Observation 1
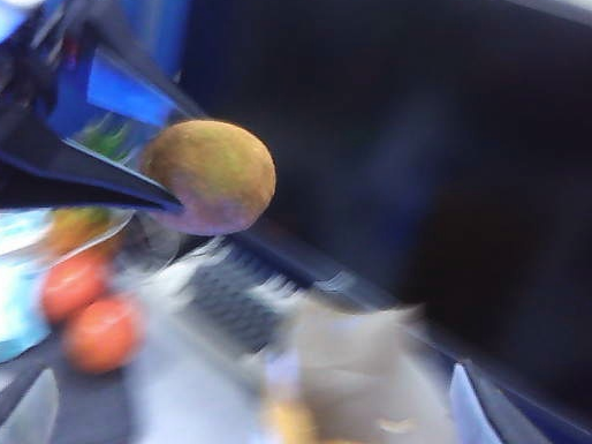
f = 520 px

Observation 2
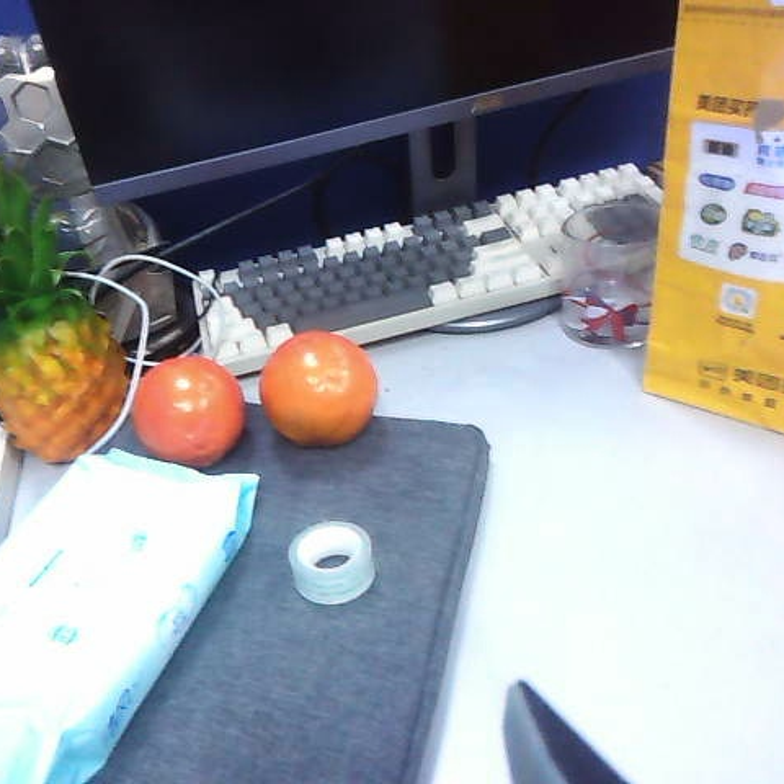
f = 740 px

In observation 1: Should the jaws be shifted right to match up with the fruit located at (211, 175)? nope
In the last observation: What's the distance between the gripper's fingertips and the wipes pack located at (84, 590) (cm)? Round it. Straight-line range from the fingertips to the wipes pack located at (84, 590): 31 cm.
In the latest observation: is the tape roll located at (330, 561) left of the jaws nope
